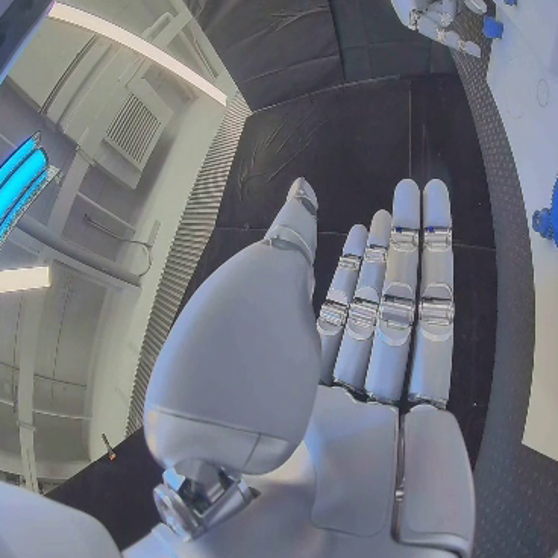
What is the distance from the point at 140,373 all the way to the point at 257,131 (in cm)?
155.5

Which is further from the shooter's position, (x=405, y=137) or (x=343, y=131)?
(x=343, y=131)

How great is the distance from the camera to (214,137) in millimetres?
1509

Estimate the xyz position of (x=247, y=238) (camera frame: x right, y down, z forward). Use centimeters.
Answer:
(-15.2, -15.6, 98.4)

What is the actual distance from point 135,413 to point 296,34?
2.132 m

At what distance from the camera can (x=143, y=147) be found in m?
1.637

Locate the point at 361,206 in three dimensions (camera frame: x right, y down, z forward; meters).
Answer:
(0.309, -0.215, 0.712)

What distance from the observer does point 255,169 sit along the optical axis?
42.72 inches

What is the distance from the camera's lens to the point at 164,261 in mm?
1393

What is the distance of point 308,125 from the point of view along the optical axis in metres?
0.957

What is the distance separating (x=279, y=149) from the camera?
1021mm

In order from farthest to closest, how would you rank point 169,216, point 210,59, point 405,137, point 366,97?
point 210,59 > point 169,216 > point 366,97 > point 405,137

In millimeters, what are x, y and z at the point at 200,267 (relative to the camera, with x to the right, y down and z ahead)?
(-447, -49, 1132)

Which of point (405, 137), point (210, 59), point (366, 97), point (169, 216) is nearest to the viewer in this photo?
point (405, 137)

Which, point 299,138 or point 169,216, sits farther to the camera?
point 169,216

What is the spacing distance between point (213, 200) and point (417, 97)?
127.1 cm

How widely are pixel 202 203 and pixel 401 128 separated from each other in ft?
4.087

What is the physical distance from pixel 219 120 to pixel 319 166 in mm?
1223

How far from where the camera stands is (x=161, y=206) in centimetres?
161.8

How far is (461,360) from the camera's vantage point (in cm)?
44.8

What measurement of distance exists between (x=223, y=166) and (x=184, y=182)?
1.520 feet

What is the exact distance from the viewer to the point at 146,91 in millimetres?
1474

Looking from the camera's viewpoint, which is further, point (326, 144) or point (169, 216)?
point (169, 216)
